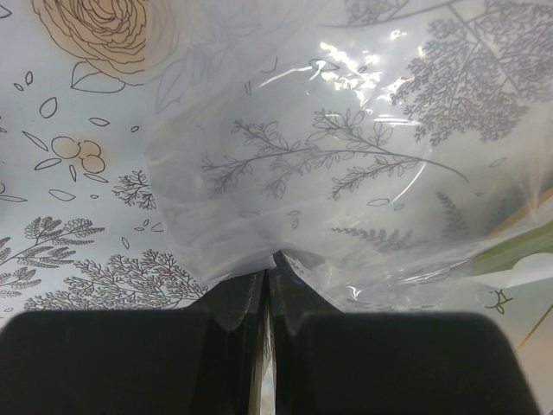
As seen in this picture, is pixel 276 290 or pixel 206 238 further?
pixel 206 238

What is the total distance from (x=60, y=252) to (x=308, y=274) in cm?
11.3

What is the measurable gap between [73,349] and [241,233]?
0.111 metres

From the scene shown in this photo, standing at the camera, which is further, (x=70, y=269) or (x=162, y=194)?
(x=70, y=269)

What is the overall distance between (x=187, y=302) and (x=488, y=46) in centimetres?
16.3

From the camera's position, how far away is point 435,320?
3.3 centimetres

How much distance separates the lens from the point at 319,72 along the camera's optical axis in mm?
100

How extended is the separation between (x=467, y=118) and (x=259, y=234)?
0.283 feet

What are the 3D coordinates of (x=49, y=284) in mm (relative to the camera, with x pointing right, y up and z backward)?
(-108, -36, -165)

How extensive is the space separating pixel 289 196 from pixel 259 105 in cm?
3.8

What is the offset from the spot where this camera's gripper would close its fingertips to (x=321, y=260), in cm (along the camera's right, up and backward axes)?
(2.5, -0.5, -0.7)

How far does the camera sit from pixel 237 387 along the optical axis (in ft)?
0.187

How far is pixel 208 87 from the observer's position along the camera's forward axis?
0.333 ft

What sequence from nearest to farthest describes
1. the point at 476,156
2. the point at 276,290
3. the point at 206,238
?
1. the point at 276,290
2. the point at 476,156
3. the point at 206,238

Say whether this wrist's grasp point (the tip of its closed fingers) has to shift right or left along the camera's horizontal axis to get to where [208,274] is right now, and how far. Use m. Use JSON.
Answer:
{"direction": "left", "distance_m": 0.028}

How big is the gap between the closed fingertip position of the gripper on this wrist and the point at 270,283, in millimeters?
51

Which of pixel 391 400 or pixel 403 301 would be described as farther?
pixel 403 301

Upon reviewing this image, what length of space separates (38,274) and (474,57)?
0.195 metres

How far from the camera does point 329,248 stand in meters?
0.151

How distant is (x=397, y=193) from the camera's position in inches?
5.14

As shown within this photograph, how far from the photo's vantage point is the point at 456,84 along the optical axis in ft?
0.335

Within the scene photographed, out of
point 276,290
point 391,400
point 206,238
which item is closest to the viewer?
point 391,400

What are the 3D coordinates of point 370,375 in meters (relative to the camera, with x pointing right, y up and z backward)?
(0.009, -0.014, -0.030)

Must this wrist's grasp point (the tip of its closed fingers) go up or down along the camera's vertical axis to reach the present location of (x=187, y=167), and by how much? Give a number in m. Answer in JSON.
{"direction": "up", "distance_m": 0.033}

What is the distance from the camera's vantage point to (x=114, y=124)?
10.9 centimetres

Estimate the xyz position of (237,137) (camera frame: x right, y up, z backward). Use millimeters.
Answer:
(-11, 24, -113)

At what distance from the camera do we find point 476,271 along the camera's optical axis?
0.533 feet
